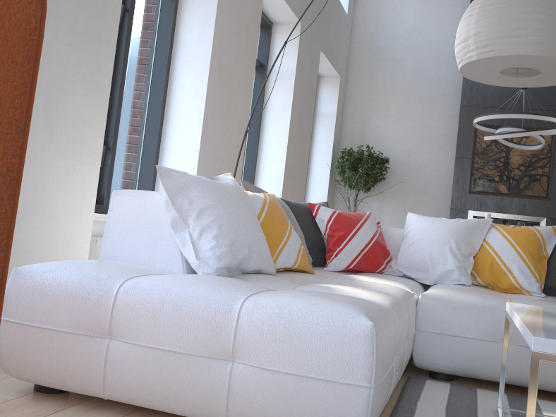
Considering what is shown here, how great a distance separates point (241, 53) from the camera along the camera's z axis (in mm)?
5460

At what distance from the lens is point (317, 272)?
3262mm

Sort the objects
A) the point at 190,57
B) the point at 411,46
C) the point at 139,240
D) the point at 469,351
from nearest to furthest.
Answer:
the point at 139,240 → the point at 469,351 → the point at 190,57 → the point at 411,46

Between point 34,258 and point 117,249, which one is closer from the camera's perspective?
point 117,249

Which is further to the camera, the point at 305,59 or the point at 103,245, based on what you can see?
the point at 305,59

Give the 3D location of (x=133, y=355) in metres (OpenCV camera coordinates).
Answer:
(-0.44, 0.45, 1.92)

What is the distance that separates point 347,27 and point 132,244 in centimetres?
765

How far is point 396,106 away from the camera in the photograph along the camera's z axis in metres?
9.46

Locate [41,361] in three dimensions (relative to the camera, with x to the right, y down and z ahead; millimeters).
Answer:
(-752, 487, 2006)

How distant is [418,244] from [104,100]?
200 centimetres

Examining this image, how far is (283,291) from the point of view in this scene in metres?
2.05

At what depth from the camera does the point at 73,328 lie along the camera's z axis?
6.48 feet

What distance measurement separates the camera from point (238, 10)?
17.3ft

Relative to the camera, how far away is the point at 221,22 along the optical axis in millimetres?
4992

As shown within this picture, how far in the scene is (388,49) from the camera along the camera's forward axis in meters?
9.56

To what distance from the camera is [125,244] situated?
2.54 meters

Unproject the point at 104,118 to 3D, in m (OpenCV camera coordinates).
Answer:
(-1.00, -0.51, 3.56)

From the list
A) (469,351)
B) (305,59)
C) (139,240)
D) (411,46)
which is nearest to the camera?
(139,240)

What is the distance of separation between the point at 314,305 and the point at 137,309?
55 cm

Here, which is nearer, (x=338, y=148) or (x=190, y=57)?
(x=190, y=57)

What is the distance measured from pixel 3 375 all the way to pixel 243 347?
3.27 ft

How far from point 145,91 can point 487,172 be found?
5.52 metres

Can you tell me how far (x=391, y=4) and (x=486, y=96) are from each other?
2.12 meters
